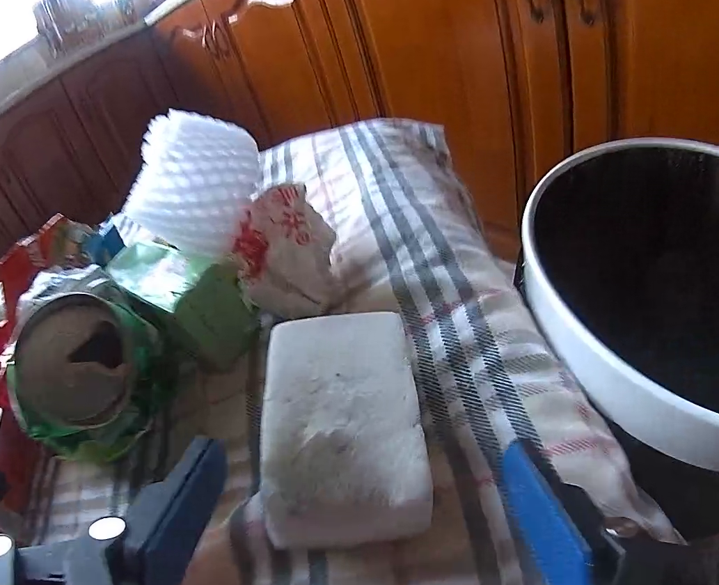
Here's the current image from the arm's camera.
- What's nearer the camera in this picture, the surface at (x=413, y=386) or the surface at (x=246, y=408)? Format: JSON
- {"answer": "surface at (x=413, y=386)"}
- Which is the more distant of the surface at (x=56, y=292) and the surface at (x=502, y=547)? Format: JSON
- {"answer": "surface at (x=56, y=292)"}
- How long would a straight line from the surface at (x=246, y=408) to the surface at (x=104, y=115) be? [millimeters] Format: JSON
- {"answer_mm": 1480}
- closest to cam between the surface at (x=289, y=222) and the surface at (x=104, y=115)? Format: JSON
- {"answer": "surface at (x=289, y=222)"}
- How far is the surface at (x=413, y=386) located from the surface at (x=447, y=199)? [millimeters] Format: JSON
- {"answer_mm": 155}
